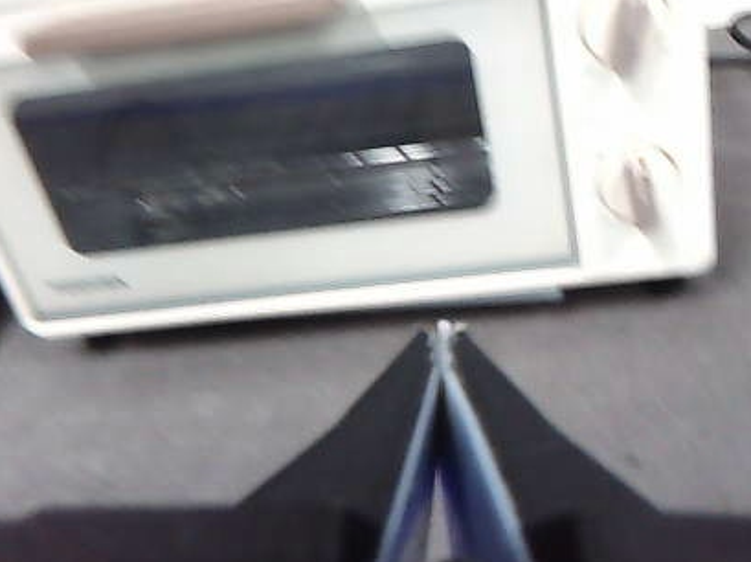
| side offset from the jaws to the oven @ 307,136 | 6.5 centimeters left. |
| forward reach from fingertips to the oven @ 307,136 | 25.2 centimeters. |
